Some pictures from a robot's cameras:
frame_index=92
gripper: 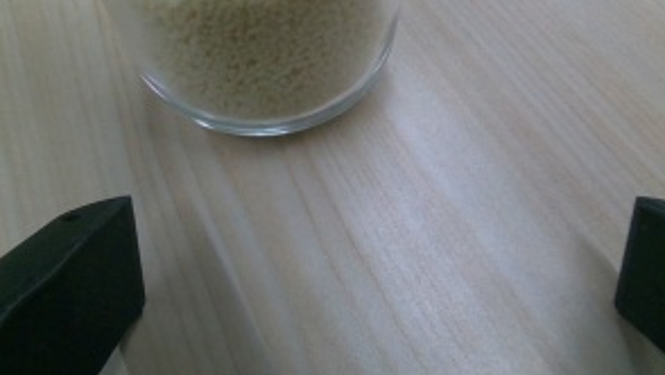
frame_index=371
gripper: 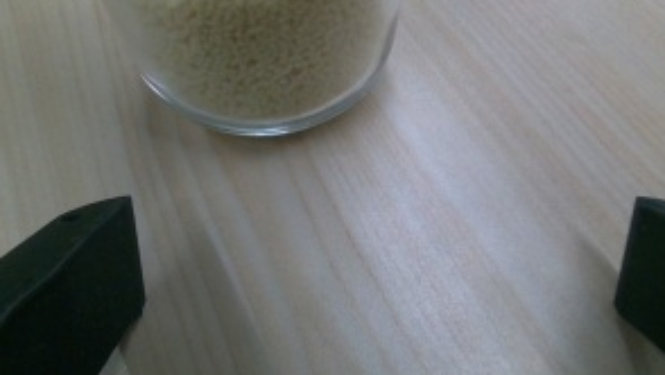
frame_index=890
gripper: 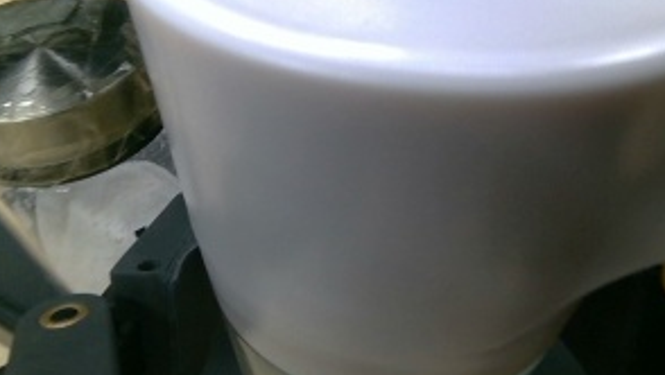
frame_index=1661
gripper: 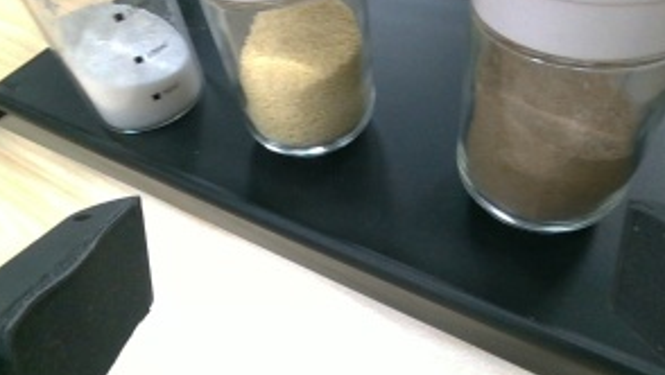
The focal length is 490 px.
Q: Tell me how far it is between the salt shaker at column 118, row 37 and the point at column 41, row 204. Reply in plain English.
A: Around 85 mm, point to point.
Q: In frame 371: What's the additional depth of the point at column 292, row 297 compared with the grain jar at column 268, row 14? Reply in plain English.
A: Looks like 22 mm.
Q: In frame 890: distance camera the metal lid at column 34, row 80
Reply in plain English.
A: The camera is 105 mm from the metal lid at column 34, row 80.
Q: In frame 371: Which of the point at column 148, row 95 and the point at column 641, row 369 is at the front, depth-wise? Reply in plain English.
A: The point at column 641, row 369 is in front.
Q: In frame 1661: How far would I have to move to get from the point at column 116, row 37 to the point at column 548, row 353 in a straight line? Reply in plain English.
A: That's roughly 196 mm.
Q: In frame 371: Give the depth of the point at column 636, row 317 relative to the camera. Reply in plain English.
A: It's 93 mm away.
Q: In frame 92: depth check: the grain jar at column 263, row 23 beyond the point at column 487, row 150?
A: no
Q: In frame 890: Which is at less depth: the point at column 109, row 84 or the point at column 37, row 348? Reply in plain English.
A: The point at column 37, row 348, by the look of it.
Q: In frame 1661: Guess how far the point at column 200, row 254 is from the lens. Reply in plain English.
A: Roughly 194 mm.
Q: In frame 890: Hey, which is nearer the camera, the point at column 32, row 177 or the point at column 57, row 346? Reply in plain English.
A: The point at column 57, row 346 is closest.
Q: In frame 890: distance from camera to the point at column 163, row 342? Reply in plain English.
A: Maybe 73 mm.
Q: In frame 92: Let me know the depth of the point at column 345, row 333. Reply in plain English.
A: Close to 126 mm.
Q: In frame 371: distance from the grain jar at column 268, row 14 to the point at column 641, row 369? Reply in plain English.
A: About 124 mm, straight-line.
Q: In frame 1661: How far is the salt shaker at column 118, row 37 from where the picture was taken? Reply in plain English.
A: Somewhere near 198 mm.
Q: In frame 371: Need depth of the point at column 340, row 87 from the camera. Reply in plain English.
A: 139 mm, roughly.
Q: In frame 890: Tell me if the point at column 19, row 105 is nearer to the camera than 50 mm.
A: no
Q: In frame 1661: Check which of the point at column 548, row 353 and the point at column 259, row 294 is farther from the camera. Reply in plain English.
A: I think the point at column 259, row 294.
